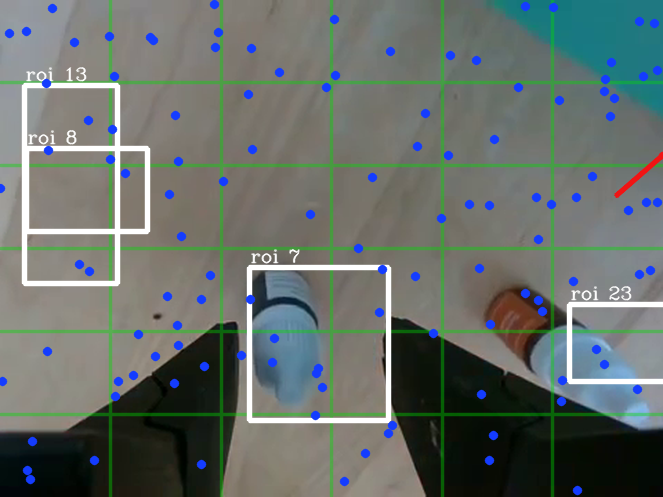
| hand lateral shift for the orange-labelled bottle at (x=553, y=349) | right by 6.5 centimetres |
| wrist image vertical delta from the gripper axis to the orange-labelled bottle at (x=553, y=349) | down by 0.8 centimetres |
